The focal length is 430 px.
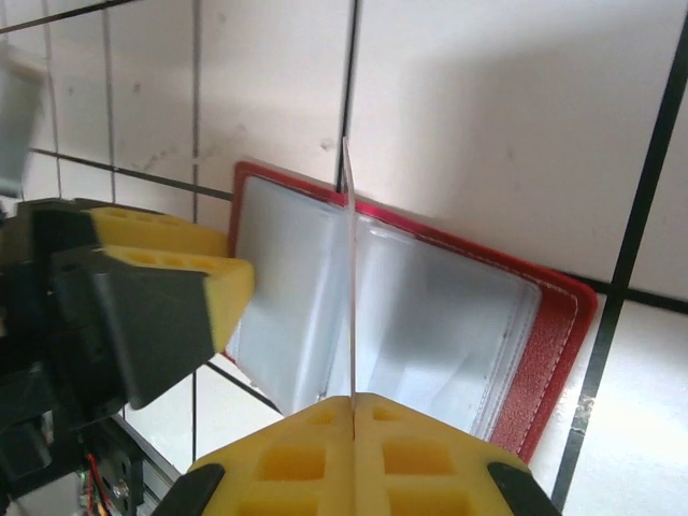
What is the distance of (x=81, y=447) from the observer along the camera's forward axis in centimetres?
36.4

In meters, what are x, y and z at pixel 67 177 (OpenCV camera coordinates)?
(-0.224, -0.069, 0.341)

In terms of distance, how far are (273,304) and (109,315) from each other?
7.3 cm

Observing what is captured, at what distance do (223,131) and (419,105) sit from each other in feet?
0.356

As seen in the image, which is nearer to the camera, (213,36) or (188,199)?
(213,36)

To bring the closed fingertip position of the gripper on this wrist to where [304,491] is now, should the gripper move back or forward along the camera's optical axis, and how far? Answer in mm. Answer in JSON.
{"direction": "back", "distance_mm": 36}

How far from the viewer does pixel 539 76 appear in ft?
0.387

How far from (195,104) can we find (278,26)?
0.226 ft

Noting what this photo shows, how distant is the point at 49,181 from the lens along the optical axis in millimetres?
367

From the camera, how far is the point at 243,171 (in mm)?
201

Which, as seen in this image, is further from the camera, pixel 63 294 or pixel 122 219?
pixel 122 219

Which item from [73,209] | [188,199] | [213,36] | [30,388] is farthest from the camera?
[188,199]

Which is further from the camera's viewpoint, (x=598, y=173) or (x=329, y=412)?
(x=598, y=173)

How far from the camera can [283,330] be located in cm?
19.4

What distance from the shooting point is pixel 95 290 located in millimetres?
136

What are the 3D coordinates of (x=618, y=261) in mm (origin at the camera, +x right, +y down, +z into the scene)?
(74, 0, 113)

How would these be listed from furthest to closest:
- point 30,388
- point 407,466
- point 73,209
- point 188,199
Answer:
1. point 188,199
2. point 73,209
3. point 30,388
4. point 407,466

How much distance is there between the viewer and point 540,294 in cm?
12.2

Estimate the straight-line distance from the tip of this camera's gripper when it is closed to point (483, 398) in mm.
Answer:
63

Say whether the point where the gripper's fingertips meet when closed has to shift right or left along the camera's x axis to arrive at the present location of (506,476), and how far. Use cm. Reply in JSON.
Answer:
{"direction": "right", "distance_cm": 2.1}

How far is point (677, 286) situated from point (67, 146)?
389 millimetres

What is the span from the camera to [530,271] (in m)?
0.124

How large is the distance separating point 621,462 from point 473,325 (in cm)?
5.5

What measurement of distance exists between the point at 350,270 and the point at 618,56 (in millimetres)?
102

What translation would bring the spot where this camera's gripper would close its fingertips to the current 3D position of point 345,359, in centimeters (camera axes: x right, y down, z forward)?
(-0.1, 0.5, 8.1)

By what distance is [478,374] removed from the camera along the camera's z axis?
137 mm

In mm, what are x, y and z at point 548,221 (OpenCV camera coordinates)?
(59, -12, 122)
